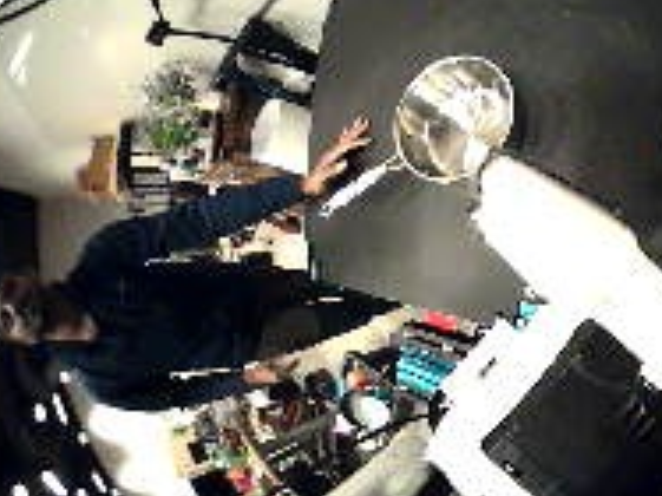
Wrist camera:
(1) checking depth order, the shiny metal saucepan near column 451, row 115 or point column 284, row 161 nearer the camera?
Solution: Closer: the shiny metal saucepan near column 451, row 115
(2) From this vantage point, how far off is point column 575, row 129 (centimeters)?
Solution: Point column 575, row 129 sits about 25 cm away.
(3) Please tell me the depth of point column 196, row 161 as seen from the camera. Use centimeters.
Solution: Point column 196, row 161 sits about 161 cm away.
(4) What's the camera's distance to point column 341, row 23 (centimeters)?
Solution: It's 68 cm away.
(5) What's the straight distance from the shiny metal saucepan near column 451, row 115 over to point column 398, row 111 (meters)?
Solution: roughly 0.09 m
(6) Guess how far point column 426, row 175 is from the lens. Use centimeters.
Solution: 37 cm or so.
